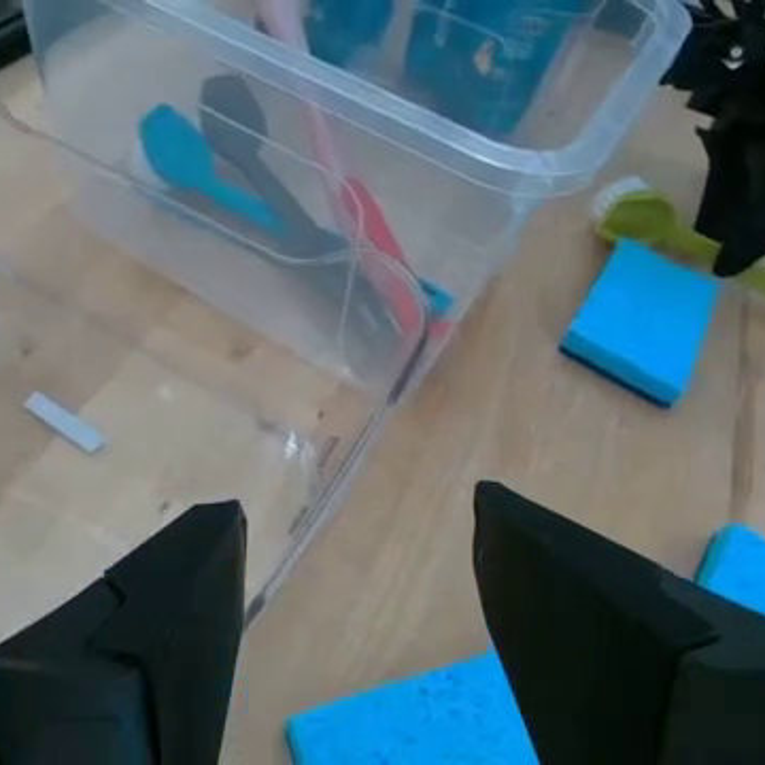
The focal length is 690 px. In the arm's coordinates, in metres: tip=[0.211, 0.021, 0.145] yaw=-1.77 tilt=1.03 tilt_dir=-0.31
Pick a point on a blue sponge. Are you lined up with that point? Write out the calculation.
Blue sponge: at (638, 328)
Where the gripper would land if lowered vertically: (236, 729)
Error right in the image ≈ 0.200 m
Error up in the image ≈ 0.195 m
Image right, in the arm's axes = (cos(yaw), sin(yaw)) = (cos(-1.77), sin(-1.77)) = (-0.198, -0.980)
Image up, in the arm's axes = (-sin(yaw), cos(yaw)) = (0.980, -0.198)
Move = error right × image right + error up × image up = 0.200 × (-0.198, -0.980) + 0.195 × (0.980, -0.198) = (0.151, -0.235) m
Goal = tip + move = (0.211, 0.021) + (0.151, -0.235) = (0.362, -0.214) m
Length of the move = √(0.151² + (-0.235)²) = 0.279 m
Lined up (within 0.02 m)? 0.279 ≥ 0.02, so no
